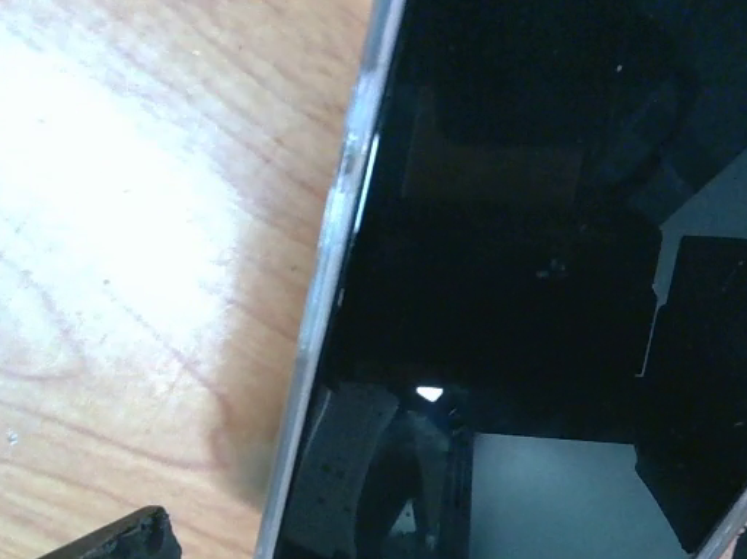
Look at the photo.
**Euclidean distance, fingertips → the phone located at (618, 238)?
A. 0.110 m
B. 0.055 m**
B

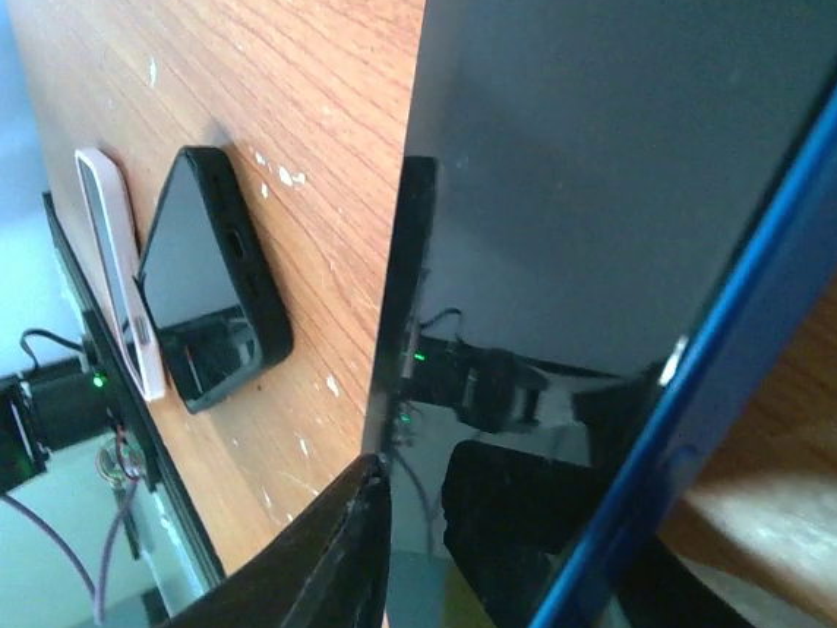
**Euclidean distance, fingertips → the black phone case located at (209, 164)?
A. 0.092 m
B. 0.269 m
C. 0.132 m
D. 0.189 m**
C

